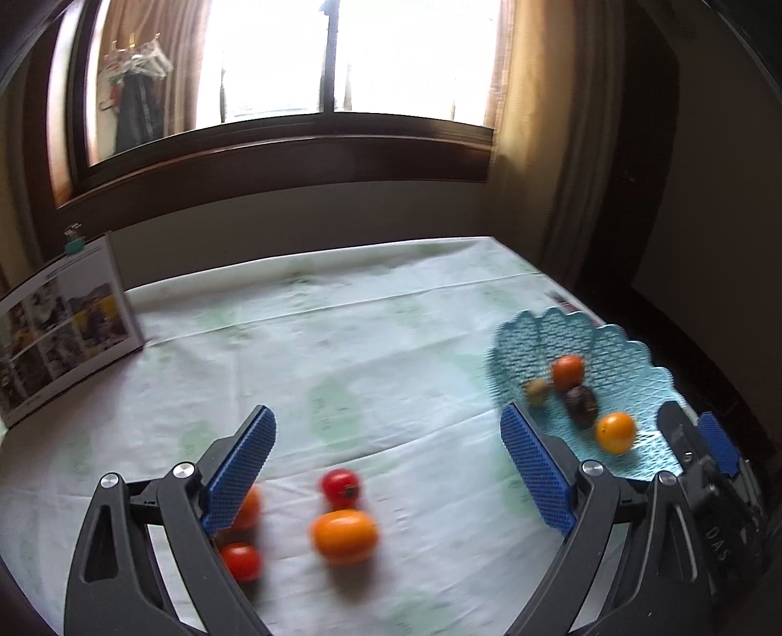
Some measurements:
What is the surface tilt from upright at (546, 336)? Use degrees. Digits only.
40
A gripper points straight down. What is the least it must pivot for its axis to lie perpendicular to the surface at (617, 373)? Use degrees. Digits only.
49
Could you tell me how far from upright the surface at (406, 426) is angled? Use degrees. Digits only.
90
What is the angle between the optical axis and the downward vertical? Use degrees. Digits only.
52
